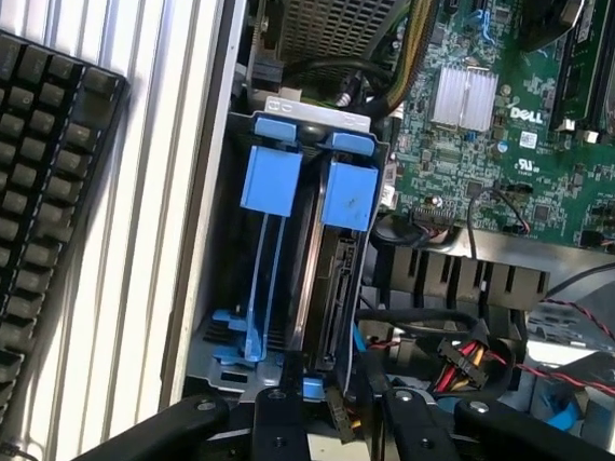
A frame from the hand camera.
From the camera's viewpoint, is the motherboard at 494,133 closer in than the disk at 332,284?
No.

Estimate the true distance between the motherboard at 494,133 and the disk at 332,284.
8.4 in.

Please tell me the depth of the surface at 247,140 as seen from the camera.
7.1 in.

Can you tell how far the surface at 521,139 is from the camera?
13.0 in.

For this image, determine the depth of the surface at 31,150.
11.1 in.

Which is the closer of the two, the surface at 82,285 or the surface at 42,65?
The surface at 42,65.

